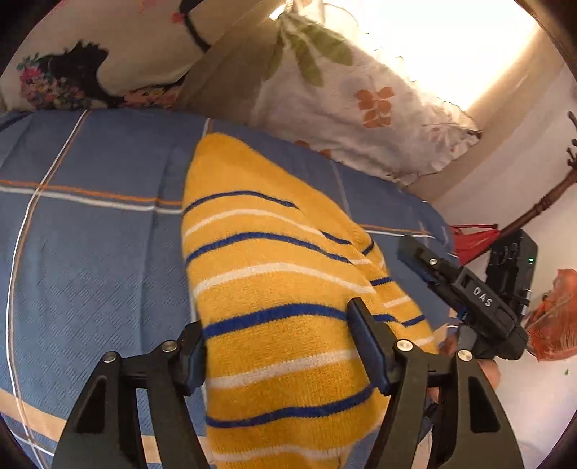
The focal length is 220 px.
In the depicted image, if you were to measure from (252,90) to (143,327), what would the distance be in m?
0.319

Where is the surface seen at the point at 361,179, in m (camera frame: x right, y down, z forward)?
(0.141, -0.119, 0.392)

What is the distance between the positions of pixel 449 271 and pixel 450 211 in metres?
0.834

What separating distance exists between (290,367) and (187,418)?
0.154 ft

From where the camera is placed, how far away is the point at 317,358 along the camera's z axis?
0.083 metres

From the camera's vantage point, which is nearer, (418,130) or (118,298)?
(118,298)

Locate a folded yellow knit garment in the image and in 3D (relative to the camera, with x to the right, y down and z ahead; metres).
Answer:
[273,296], at (-0.006, 0.024, 0.097)

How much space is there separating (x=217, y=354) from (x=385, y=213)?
375 mm

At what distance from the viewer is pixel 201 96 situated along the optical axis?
0.280 meters

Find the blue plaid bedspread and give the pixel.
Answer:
[91,259]

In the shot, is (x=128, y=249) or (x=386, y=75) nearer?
(x=128, y=249)

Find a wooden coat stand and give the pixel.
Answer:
(541, 205)

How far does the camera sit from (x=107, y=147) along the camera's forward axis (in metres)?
0.165

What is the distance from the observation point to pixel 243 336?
0.086 meters

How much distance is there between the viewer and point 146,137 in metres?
0.198

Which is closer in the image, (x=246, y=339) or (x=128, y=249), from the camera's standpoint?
(x=246, y=339)

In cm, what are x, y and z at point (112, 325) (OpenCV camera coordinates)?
(-12.7, 6.0, 11.6)

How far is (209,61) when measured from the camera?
0.220 m

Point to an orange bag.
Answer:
[552, 317]

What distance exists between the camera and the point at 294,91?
0.832 ft

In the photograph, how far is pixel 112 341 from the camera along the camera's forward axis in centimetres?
11.0
